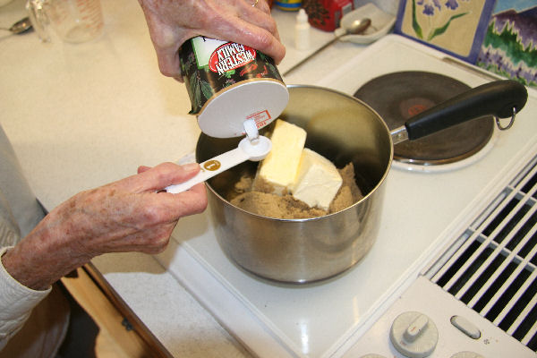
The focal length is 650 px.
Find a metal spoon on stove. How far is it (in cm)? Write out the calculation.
Pixel: (350, 30)
Endpoints: (284, 73), (370, 19)
Span in pixels = √((370 - 284)² + (73 - 19)²) = 102 px
Real span ≈ 14.3 cm
Depth = focal length · real span / span in pixels = 650 · 14.3 / 102 = 91.1 cm
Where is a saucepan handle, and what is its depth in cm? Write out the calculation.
Pixel: (470, 107)
Endpoints: (406, 128), (525, 89)
Span in pixels = √((525 - 406)² + (128 - 89)²) = 125 px
Real span ≈ 12.1 cm
Depth = focal length · real span / span in pixels = 650 · 12.1 / 125 = 62.9 cm
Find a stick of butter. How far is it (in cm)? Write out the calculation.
Pixel: (282, 157)
Endpoints: (272, 192), (292, 124)
Span in pixels = √((292 - 272)² + (192 - 124)²) = 71 px
Real span ≈ 7.1 cm
Depth = focal length · real span / span in pixels = 650 · 7.1 / 71 = 65.0 cm
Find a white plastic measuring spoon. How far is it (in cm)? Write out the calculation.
Pixel: (229, 158)
Endpoints: (167, 191), (268, 138)
Span in pixels = √((268 - 167)² + (191 - 138)²) = 114 px
Real span ≈ 10.6 cm
Depth = focal length · real span / span in pixels = 650 · 10.6 / 114 = 60.4 cm
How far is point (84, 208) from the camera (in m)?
0.568
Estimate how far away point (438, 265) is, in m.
0.651
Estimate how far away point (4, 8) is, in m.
1.047
